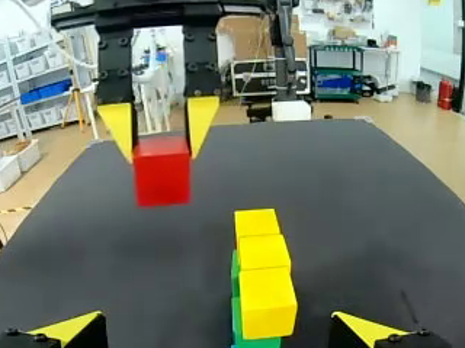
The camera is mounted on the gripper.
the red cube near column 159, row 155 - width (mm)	30
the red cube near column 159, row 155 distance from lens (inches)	6.3
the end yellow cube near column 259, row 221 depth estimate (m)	0.221
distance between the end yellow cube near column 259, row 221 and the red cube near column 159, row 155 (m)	0.093
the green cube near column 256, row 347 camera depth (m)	0.186
